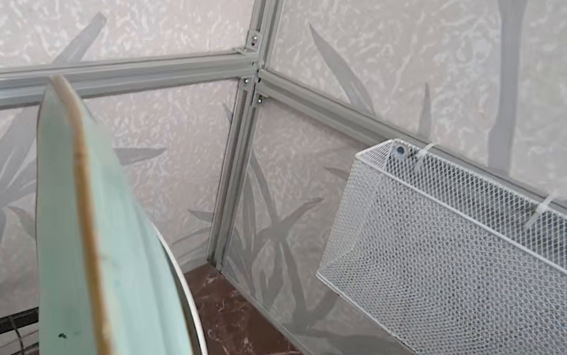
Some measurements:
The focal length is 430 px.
Query: Distance from camera to pixel (432, 129): does it exceed 40 cm? Answer yes or no.
Result: Yes
Query: At what distance from the camera does pixel (543, 193) appear? Answer in a sentence.
Result: The depth is 53.7 cm.
Query: distance pixel (39, 62) and pixel (238, 219)
Tell me briefly.
Result: Approximately 48.5 cm.
Query: Estimate the distance between the camera and pixel (238, 219). Tell me briefly.
Result: Roughly 85.6 cm from the viewpoint.
Query: What distance separates pixel (241, 86) from the camera? Answer in a sentence.
Result: Its depth is about 74.1 cm.
Query: How far is pixel (393, 67) from me, looking through this camera? Answer in a sentence.
Result: The depth is 61.2 cm.
Query: Which sits closer to the camera, pixel (39, 62) or pixel (364, 345), in this frame? Answer in a sentence.
Result: Pixel (39, 62) sits closer.
